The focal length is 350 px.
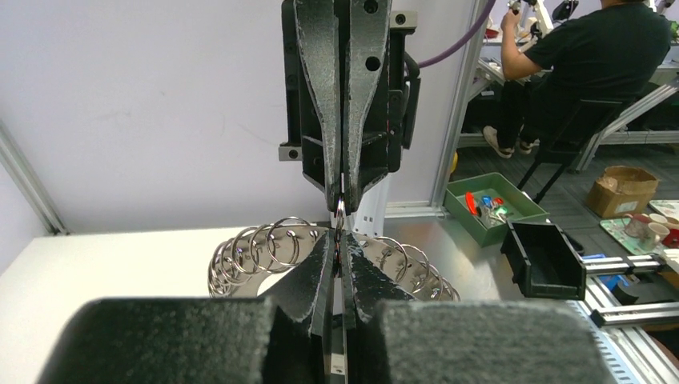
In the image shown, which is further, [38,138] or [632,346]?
[38,138]

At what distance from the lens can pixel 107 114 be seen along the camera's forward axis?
0.736 m

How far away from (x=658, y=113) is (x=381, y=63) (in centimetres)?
360.2

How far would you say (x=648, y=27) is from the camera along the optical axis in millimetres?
1378

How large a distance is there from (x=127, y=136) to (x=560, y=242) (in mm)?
994

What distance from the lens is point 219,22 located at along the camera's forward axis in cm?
65.6

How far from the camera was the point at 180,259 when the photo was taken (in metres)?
0.787

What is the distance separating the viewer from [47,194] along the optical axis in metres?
0.836

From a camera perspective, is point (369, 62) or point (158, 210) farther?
point (158, 210)

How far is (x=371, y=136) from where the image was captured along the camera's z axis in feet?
0.635

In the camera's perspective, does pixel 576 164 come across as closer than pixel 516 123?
No

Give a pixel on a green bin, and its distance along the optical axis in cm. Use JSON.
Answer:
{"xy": [488, 209], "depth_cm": 93.7}

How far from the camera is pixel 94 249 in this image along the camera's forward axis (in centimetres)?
80.6

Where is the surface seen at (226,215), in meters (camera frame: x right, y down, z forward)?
(-0.313, 0.054, 0.924)

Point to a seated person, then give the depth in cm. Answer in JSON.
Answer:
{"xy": [592, 56], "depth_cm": 144.9}

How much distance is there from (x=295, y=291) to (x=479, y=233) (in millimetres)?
834

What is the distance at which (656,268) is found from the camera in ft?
2.595

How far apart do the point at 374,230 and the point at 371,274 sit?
56.7 cm

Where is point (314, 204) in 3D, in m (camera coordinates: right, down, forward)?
(-0.079, 0.024, 0.930)
